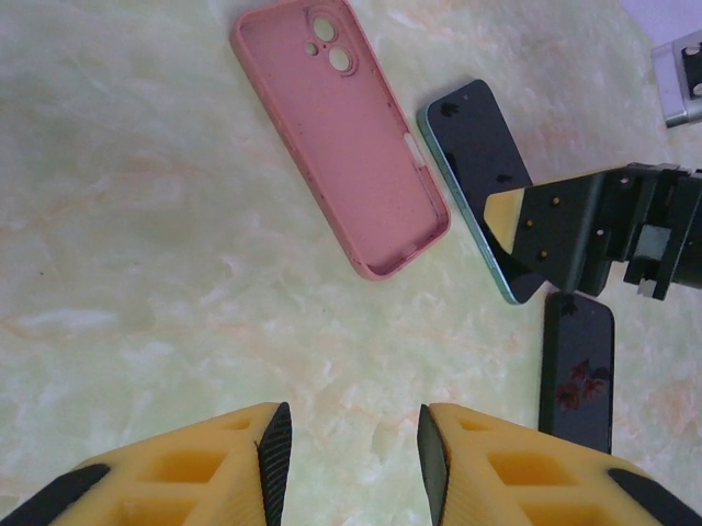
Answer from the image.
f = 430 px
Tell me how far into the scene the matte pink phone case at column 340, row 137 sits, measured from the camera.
Around 0.235 meters.
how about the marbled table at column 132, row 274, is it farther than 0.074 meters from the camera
Yes
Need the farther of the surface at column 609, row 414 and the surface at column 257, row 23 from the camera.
That's the surface at column 609, row 414.
